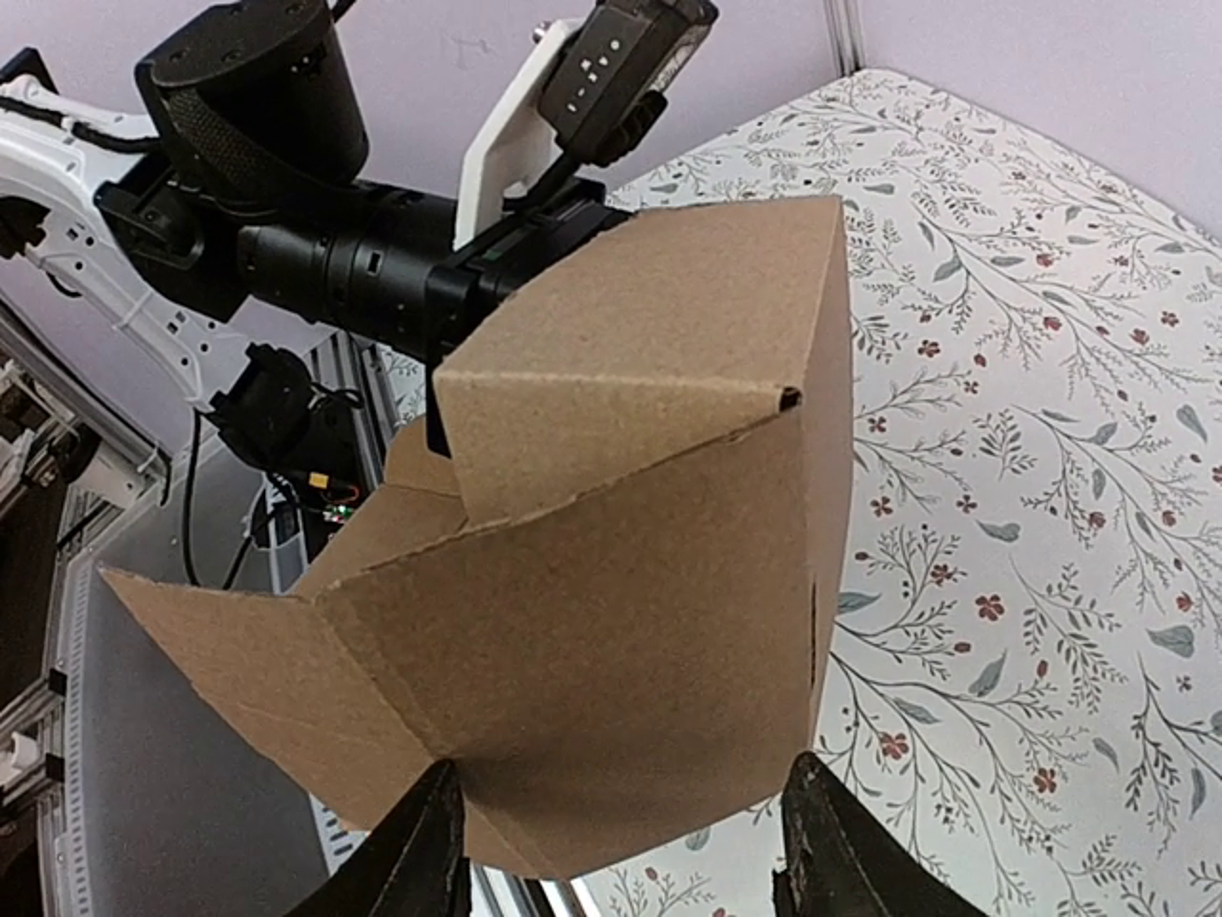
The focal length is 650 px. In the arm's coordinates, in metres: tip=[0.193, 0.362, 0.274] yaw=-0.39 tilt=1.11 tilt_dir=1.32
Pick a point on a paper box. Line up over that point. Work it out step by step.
Paper box: pixel (596, 629)
Spot straight below the gripper: (659, 807)
Error right in the picture ≈ 0.003 m
Error up in the picture ≈ 0.020 m
Picture right, in the arm's axes = (cos(yaw), sin(yaw)) = (cos(-0.39), sin(-0.39)) = (0.925, -0.380)
Picture up, in the arm's axes = (-sin(yaw), cos(yaw)) = (0.380, 0.925)
Move = error right × picture right + error up × picture up = 0.003 × (0.925, -0.380) + 0.020 × (0.380, 0.925) = (0.010, 0.017) m
Target = tip + move = (0.193, 0.362) + (0.010, 0.017) = (0.203, 0.379) m
Length of the move = √(0.010² + 0.017²) = 0.01972 m
Lined up before moving (within 0.02 m)? 0.01972 < 0.02, so yes
